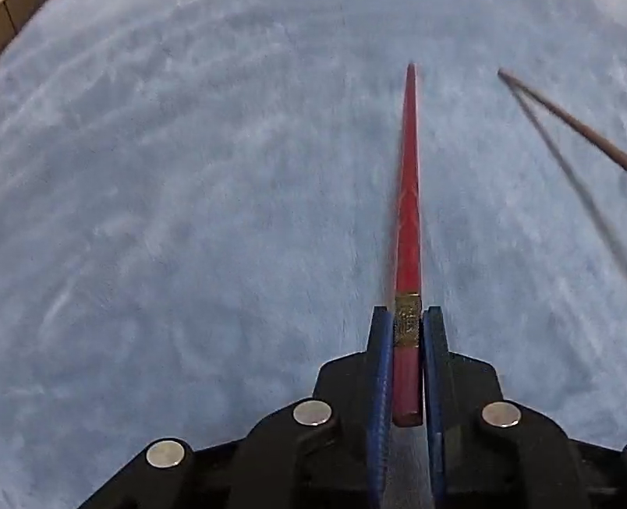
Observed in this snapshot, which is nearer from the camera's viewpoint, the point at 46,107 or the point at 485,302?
the point at 485,302

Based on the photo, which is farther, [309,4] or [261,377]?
[309,4]

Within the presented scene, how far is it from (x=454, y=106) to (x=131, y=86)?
203 mm

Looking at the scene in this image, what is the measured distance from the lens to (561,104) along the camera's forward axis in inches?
10.33

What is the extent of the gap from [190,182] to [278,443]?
0.186 meters

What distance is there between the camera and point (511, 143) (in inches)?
9.73

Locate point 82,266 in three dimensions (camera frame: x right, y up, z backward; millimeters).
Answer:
(-115, -9, -219)

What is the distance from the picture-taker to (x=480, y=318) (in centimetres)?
19.9

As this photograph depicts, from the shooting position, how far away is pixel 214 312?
0.206 metres

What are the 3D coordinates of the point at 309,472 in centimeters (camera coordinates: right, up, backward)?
(-0.2, -3.7, -7.5)

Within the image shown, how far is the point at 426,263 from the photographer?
0.213 metres

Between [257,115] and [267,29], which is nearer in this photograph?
[257,115]

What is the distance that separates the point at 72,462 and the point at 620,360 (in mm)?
247

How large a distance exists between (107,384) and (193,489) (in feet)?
0.457

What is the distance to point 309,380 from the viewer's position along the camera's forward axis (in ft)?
0.626

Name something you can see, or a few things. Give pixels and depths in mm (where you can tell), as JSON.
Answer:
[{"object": "red chopstick", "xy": [407, 188]}, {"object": "blue cloth", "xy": [132, 156], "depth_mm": 250}]

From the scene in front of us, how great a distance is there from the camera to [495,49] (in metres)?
0.290

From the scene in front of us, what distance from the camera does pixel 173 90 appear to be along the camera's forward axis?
27.4 centimetres
